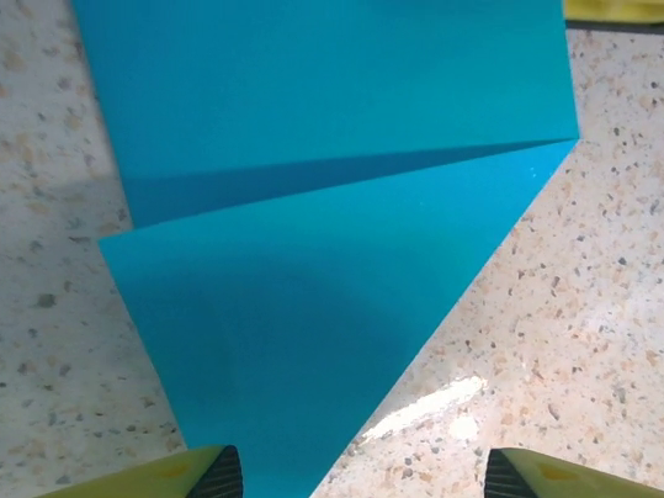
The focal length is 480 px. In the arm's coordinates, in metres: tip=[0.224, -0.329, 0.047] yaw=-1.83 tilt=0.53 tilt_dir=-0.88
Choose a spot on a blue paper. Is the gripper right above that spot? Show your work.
Blue paper: pixel (329, 160)
Going straight down, the gripper lands at: (335, 437)
Offset right in the picture ≈ -0.001 m
Offset up in the picture ≈ 0.063 m
Picture right, in the arm's axes = (cos(yaw), sin(yaw)) = (cos(-1.83), sin(-1.83)) = (-0.256, -0.967)
Picture up, in the arm's axes = (-sin(yaw), cos(yaw)) = (0.967, -0.256)
Move = offset right · picture right + offset up · picture up = -0.001 · (-0.256, -0.967) + 0.063 · (0.967, -0.256) = (0.061, -0.015) m
Target = tip + move = (0.224, -0.329) + (0.061, -0.015) = (0.285, -0.344) m
Length of the move = √(0.061² + (-0.015)²) = 0.063 m
Lined up (within 0.02 m)? 0.063 ≥ 0.02, so no
